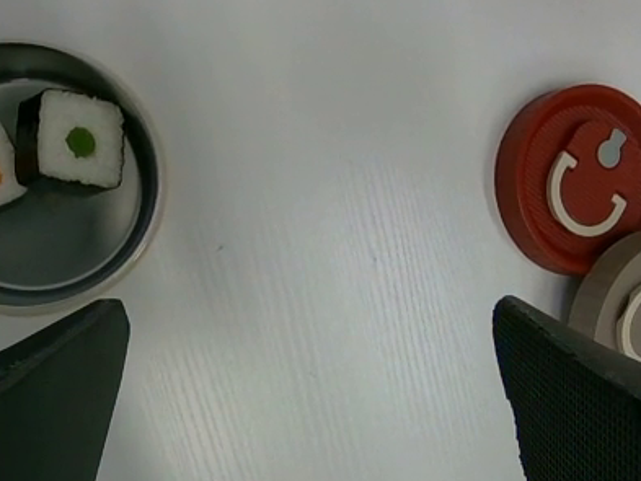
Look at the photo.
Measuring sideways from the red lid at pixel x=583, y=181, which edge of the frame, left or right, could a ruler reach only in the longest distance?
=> left
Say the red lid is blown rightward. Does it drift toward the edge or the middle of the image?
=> the edge
